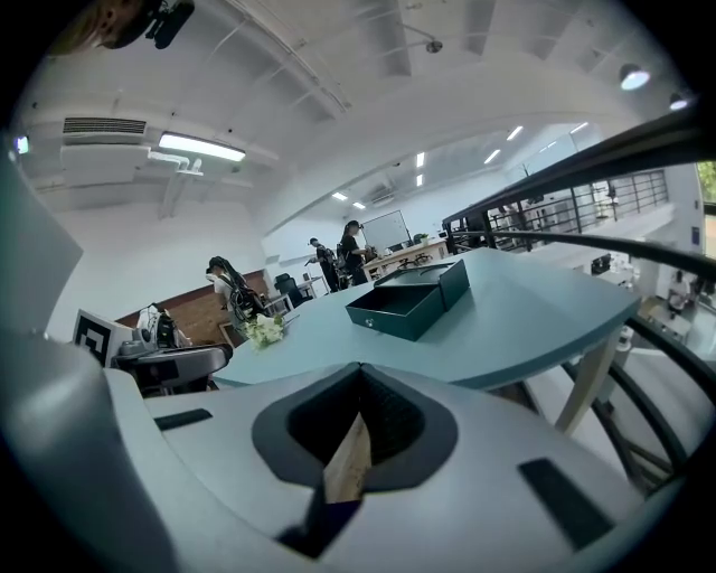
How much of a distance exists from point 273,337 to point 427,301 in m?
0.527

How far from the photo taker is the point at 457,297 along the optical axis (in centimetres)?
36.7

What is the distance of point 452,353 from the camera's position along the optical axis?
224 millimetres

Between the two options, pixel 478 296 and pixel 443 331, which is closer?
pixel 443 331

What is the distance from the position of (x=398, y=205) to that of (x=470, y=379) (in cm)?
583.1

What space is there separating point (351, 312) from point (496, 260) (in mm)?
546

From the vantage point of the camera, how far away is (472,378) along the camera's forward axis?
0.171 metres

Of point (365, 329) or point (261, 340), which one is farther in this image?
point (261, 340)

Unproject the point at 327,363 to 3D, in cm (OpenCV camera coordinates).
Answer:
(-6.8, 16.3, 32.5)

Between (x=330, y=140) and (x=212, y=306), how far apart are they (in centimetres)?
354.0

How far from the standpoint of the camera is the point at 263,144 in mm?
2183

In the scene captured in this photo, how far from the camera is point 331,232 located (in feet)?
17.767

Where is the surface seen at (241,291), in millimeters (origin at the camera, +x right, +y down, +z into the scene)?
(-1258, 79, 1565)

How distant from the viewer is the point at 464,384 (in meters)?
0.177

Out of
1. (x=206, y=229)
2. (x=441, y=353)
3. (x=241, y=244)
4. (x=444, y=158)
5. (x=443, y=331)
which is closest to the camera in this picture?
(x=441, y=353)

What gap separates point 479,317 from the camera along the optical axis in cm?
27.3

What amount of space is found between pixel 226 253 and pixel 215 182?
1.396 meters

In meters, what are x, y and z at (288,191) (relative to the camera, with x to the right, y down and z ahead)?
(-1.408, -1.796, 2.905)

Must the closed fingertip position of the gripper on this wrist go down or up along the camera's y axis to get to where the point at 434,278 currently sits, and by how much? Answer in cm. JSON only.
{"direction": "up", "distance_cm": 6.7}

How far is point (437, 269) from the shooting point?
0.440 metres

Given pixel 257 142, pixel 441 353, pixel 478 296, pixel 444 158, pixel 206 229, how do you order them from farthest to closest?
1. pixel 444 158
2. pixel 206 229
3. pixel 257 142
4. pixel 478 296
5. pixel 441 353

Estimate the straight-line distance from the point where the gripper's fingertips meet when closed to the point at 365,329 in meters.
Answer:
0.316

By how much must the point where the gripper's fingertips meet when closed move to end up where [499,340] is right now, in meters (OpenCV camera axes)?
(0.210, 0.030, 0.092)

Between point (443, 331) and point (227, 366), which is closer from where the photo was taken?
point (443, 331)

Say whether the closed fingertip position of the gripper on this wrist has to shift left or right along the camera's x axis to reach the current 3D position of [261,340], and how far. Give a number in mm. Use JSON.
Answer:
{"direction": "left", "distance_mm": 346}

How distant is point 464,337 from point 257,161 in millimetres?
3709

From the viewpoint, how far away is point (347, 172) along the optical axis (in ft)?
8.112
